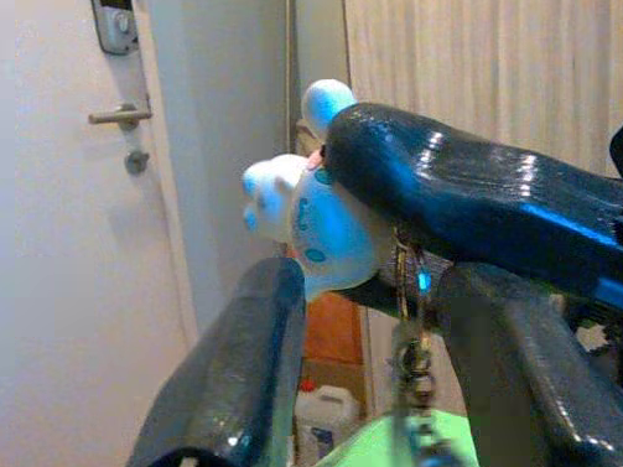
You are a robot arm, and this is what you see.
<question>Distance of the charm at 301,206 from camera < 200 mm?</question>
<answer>Yes</answer>
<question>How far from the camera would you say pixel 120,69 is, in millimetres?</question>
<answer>863 mm</answer>
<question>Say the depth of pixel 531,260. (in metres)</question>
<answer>0.092 m</answer>
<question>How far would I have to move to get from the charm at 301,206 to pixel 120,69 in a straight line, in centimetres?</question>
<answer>85.2 cm</answer>
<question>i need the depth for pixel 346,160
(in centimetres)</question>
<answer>10.5 cm</answer>
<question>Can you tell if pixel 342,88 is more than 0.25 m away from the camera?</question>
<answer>No</answer>
